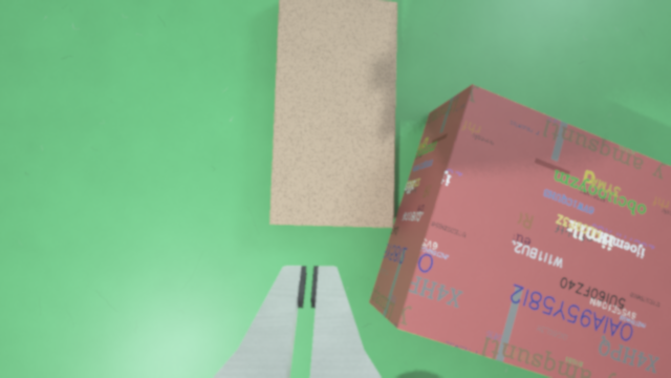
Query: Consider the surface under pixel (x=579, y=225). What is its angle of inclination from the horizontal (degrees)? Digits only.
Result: 0
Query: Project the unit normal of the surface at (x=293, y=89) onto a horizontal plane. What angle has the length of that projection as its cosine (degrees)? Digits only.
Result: 90
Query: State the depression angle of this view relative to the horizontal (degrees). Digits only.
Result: 80
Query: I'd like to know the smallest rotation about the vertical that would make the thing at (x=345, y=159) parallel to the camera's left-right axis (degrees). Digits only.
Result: 88
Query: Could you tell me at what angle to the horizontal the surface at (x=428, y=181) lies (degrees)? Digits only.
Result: 90
